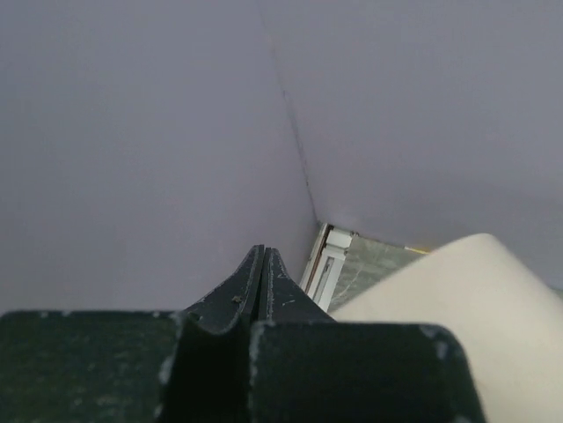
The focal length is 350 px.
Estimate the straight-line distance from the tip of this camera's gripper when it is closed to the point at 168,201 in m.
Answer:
0.089

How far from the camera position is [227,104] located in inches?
9.52

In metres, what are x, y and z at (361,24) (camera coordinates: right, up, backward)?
(0.056, 0.130, -0.234)

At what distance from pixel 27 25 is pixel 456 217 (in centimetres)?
39.0

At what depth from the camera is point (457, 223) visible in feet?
1.266

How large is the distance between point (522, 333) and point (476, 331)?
0.022 m

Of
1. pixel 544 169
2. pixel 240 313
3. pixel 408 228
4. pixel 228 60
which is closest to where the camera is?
pixel 240 313

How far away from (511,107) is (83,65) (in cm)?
26.6

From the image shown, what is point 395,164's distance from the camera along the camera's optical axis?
1.139ft

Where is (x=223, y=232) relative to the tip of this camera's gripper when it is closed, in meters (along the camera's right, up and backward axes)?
(-0.039, 0.003, -0.127)

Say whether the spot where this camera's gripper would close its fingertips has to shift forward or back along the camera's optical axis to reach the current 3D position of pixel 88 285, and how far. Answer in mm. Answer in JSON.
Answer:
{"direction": "forward", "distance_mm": 19}

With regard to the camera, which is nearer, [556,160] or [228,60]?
[228,60]

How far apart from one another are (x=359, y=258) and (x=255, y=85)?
0.930 feet

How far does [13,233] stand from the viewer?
0.131 m

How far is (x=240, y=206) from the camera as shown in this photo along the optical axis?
29.4 cm

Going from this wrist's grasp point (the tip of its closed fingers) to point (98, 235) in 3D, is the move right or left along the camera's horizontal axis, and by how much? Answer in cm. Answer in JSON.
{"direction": "left", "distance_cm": 8.3}

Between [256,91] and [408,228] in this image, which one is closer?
[256,91]

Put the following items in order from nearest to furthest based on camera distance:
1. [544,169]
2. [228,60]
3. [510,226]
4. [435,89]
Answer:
[228,60] < [435,89] < [544,169] < [510,226]

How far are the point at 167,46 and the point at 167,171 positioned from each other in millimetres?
67

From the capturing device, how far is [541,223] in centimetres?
33.2

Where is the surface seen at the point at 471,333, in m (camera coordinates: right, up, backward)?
(0.102, -0.064, -0.183)

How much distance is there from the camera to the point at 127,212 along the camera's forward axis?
18.1cm

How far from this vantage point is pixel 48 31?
12.7cm

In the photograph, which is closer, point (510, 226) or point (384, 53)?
point (384, 53)

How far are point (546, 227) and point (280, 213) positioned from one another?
266 mm

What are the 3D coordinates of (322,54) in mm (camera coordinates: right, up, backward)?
(33, 125, -269)

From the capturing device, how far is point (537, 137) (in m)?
0.255
